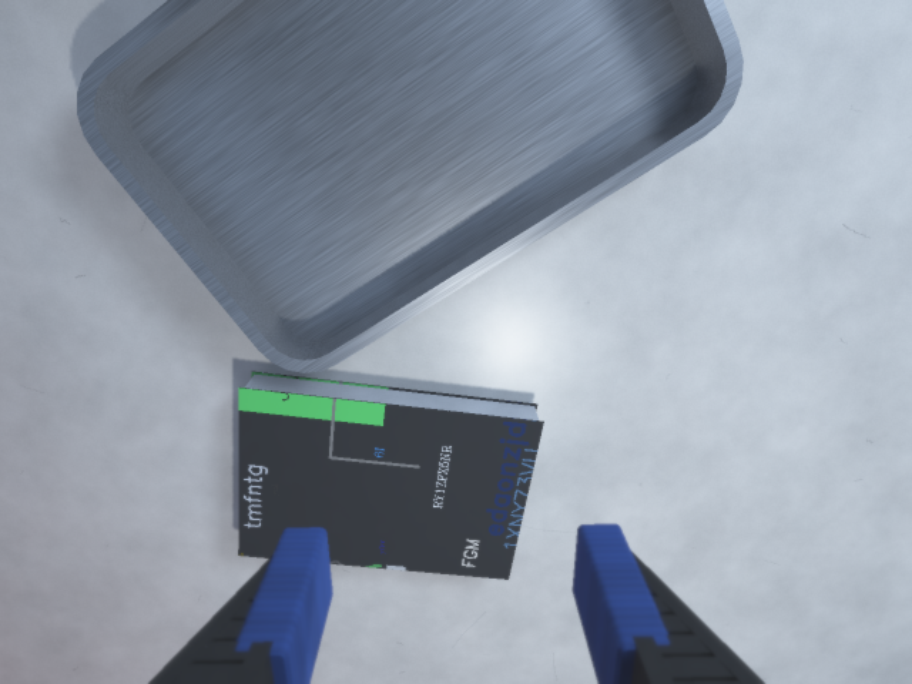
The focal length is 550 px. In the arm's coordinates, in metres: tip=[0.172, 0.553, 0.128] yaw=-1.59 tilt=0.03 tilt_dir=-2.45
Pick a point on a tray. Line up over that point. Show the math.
Tray: at (389, 141)
Spot straight below the gripper: (443, 285)
Gap right in the picture ≈ -0.027 m
Gap up in the picture ≈ 0.071 m
Picture right, in the arm's axes = (cos(yaw), sin(yaw)) = (cos(-1.59), sin(-1.59)) = (-0.019, -1.000)
Picture up, in the arm's axes = (-sin(yaw), cos(yaw)) = (1.000, -0.019)
Move = gap right * picture right + gap up * picture up = -0.027 * (-0.019, -1.000) + 0.071 * (1.000, -0.019) = (0.072, 0.026) m
New position = tip + move = (0.172, 0.553) + (0.072, 0.026) = (0.244, 0.579) m
Length of the move = sqrt(0.072^2 + 0.026^2) = 0.077 m
Already lined up (within 0.02 m)? 0.077 >= 0.02, so no
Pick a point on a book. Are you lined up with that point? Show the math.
Book: at (385, 473)
Spot straight below the gripper: (443, 285)
Gap right in the picture ≈ -0.038 m
Gap up in the picture ≈ -0.125 m
Picture right, in the arm's axes = (cos(yaw), sin(yaw)) = (cos(-1.59), sin(-1.59)) = (-0.019, -1.000)
Picture up, in the arm's axes = (-sin(yaw), cos(yaw)) = (1.000, -0.019)
Move = gap right * picture right + gap up * picture up = -0.038 * (-0.019, -1.000) + (-0.125) * (1.000, -0.019) = (-0.124, 0.040) m
New position = tip + move = (0.172, 0.553) + (-0.124, 0.040) = (0.048, 0.593) m
Length of the move = sqrt((-0.124)^2 + 0.040^2) = 0.130 m
Lined up (within 0.02 m)? 0.130 >= 0.02, so no
